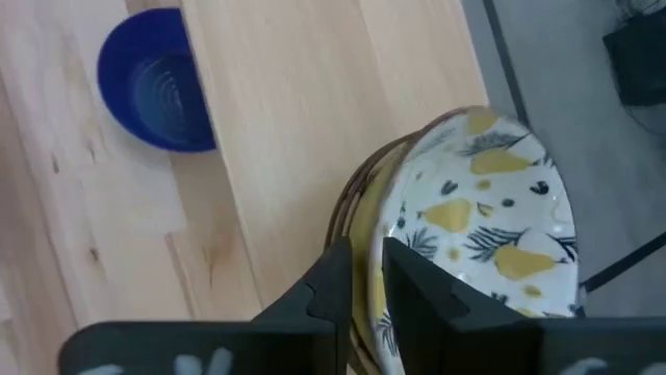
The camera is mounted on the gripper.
how much to nudge the hand left or right for the blue bowl located at <147, 71>
A rough figure will do.
left by 17 cm
how much to nudge the hand left or right for the top patterned bowl located at <475, 208>
A rough figure will do.
right by 6 cm
How far does the arm still need to advance before the fingertips are even with the top patterned bowl located at <475, 208>? A rough figure will do.
5 cm
Please estimate how far the blue bowl located at <147, 71> lies ahead of the gripper tips along its pointing axis. A rough figure will do.
21 cm
